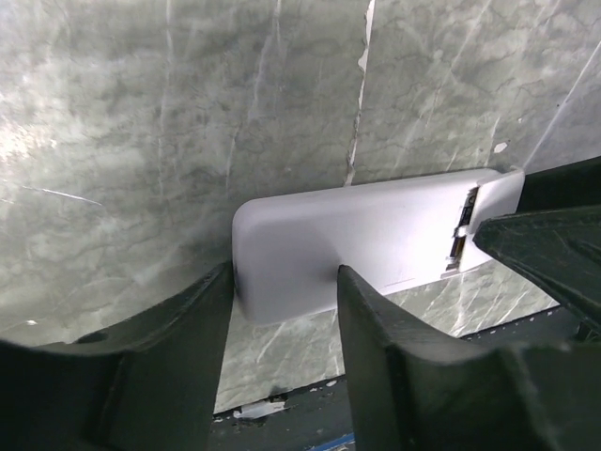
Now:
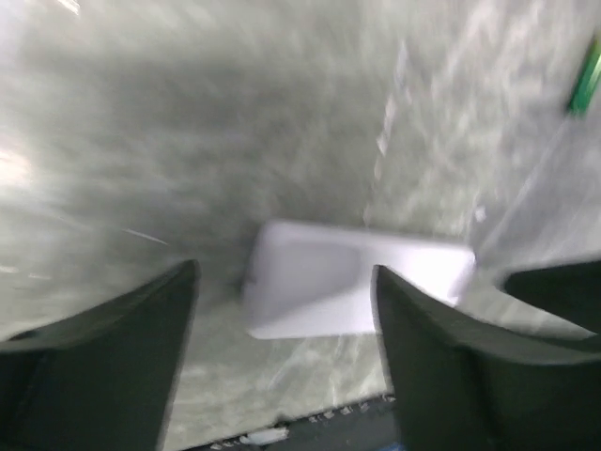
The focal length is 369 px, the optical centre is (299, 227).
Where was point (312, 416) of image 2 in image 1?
[312, 386]
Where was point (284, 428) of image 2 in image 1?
[281, 401]
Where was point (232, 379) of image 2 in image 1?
hidden
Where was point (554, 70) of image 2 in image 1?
out of view
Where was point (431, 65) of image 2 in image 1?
out of view
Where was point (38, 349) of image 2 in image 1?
on the gripper
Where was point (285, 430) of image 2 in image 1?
[283, 403]
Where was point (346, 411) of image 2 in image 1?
hidden
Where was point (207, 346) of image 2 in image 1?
hidden
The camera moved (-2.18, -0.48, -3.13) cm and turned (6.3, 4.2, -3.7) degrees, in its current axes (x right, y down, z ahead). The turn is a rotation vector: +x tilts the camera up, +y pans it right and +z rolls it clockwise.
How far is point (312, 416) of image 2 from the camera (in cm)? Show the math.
Same point in image 1: (312, 386)
Lens distortion: small
Corrected for the turn = (312, 386) rotated by (-6.3, -4.2, 3.7) degrees = (273, 437)
Parallax in x = 273 − 312 = -39 px
Pixels from centre = 273 − 299 = -26 px
Depth = (focal length × move right − pixels from centre × move ahead) ÷ parallax = (369 × (-2.18) − (-26) × (-3.13)) ÷ (-39) = (-804.42 − 81.38) ÷ (-39) = -885.8 ÷ (-39) = 22.7 cm
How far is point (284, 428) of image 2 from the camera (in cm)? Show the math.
Same point in image 1: (281, 401)
Lens distortion: small
Corrected for the turn = (281, 401) rotated by (-6.3, -4.2, 3.7) degrees = (238, 453)
Parallax in x = 238 − 284 = -46 px
Pixels from centre = 238 − 299 = -61 px
Depth = (focal length × move right − pixels from centre × move ahead) ÷ parallax = (369 × (-2.18) − (-61) × (-3.13)) ÷ (-46) = (-804.42 − 190.93) ÷ (-46) = -995.35 ÷ (-46) = 21.6 cm
